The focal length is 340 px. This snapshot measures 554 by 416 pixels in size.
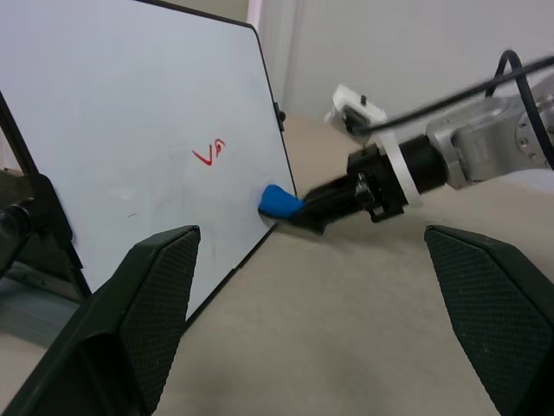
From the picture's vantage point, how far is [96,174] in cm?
17.3

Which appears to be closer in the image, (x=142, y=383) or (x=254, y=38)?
(x=142, y=383)

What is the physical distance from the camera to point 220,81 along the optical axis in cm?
28.1

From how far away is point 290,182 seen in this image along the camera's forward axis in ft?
1.220

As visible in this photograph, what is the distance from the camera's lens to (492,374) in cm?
7.3

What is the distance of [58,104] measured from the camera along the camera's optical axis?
0.160m

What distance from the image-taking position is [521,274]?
0.068 metres

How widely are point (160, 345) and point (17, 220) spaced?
11.0cm

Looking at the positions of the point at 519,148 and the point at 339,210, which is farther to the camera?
the point at 339,210

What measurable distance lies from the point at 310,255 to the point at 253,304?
0.084m

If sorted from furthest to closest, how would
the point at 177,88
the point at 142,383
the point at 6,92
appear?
1. the point at 177,88
2. the point at 6,92
3. the point at 142,383

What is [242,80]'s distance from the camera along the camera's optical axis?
31.6cm

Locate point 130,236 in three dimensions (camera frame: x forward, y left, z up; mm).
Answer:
(191, 83, -15)

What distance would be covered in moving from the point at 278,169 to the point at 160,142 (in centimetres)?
15.4

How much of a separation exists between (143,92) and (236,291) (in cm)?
15.6

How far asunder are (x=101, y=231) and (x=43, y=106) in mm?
64

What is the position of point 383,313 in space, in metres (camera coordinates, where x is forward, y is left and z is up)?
(0.265, -0.083, -0.081)

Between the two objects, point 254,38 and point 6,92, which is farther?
point 254,38

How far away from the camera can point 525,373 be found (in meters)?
0.062

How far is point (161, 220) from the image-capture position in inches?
8.36

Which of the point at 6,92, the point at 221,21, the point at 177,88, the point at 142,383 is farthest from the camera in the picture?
the point at 221,21

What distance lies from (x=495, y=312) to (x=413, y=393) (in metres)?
0.166

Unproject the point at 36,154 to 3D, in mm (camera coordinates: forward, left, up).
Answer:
(149, 107, 24)
